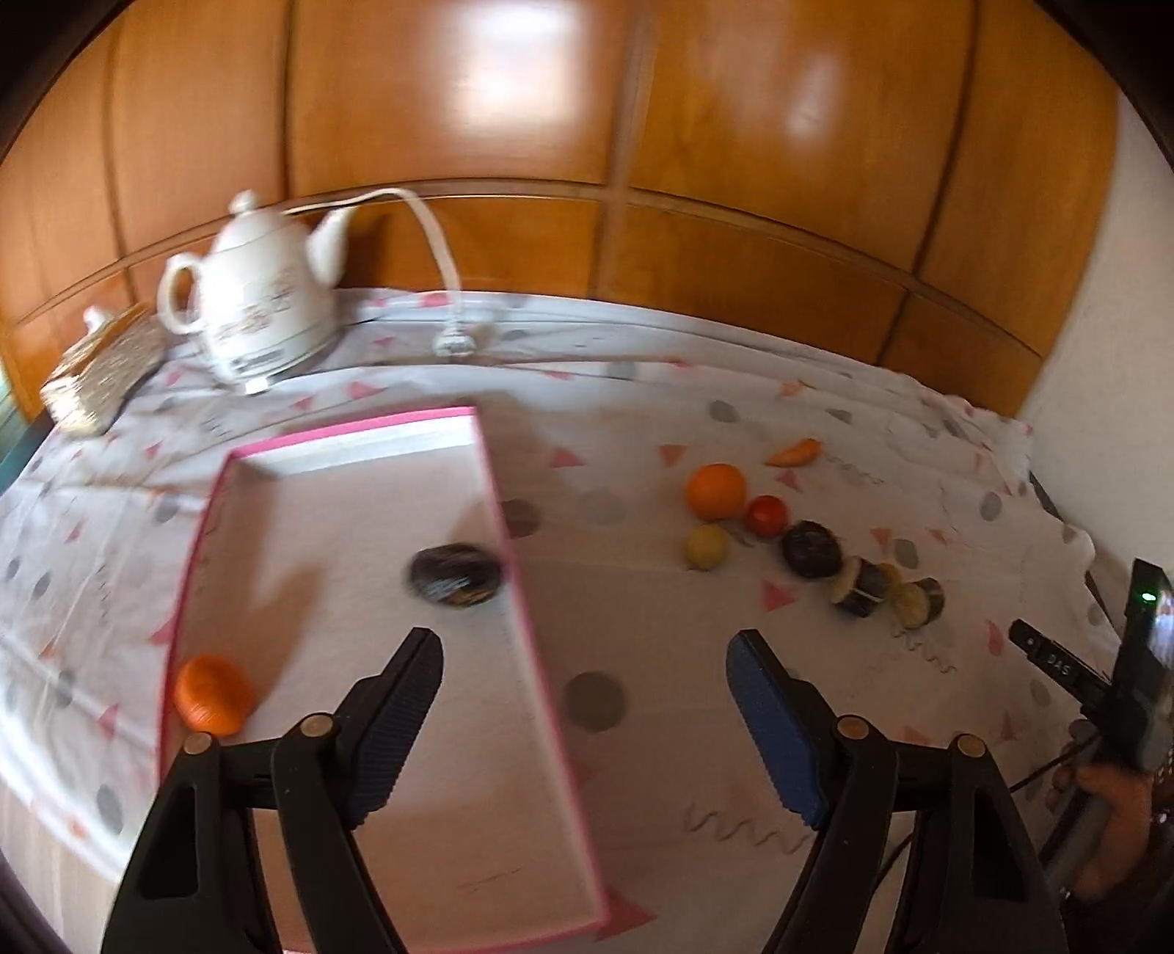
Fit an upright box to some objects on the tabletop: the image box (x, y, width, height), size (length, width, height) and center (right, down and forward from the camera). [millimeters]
- yellow lemon: [684, 524, 45, 47]; [25, 21, 17]; [71, 42, 259] mm

